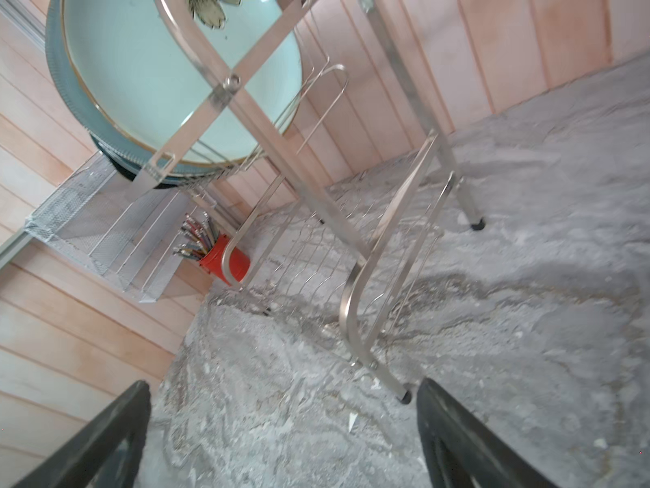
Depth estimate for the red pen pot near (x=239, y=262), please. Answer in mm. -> Approx. 695mm.
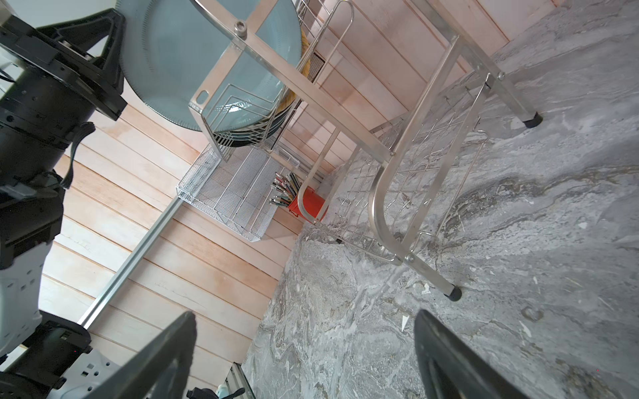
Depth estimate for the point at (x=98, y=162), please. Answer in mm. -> Approx. 725mm.
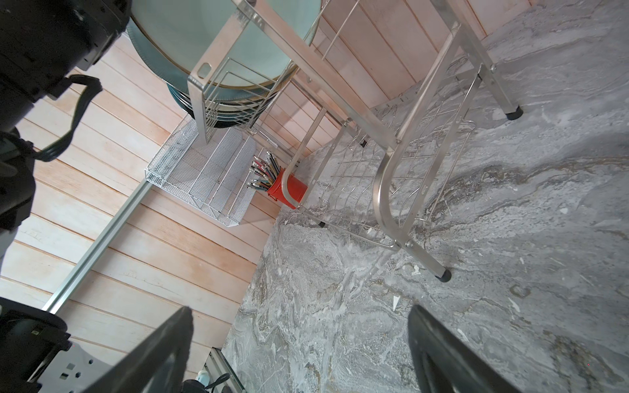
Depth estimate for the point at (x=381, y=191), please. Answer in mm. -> Approx. 223mm.
